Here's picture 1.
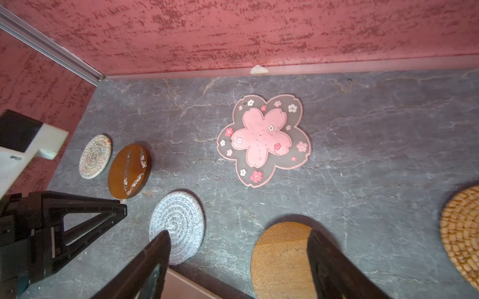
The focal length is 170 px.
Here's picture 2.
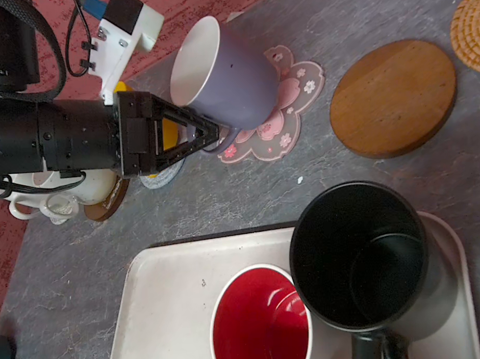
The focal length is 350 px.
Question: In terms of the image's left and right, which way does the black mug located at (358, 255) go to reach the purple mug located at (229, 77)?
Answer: left

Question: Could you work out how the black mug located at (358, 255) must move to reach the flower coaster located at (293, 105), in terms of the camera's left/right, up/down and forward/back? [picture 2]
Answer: 3.7cm left, 14.1cm up, 11.3cm forward

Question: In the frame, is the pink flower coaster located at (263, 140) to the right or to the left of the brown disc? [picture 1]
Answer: right

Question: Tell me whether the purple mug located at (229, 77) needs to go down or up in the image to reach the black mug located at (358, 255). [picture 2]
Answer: down

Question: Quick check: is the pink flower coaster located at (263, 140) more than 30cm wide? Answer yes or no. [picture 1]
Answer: no

